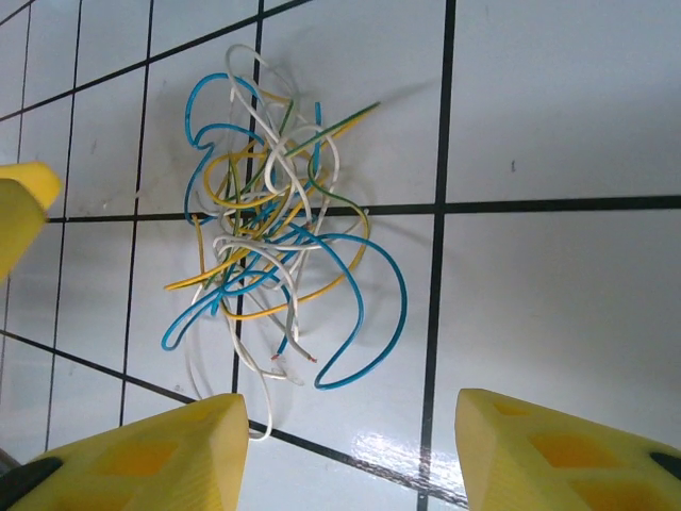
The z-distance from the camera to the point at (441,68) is 15.5 cm.
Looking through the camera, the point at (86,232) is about 29.9 cm away.
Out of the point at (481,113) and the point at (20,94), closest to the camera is the point at (481,113).
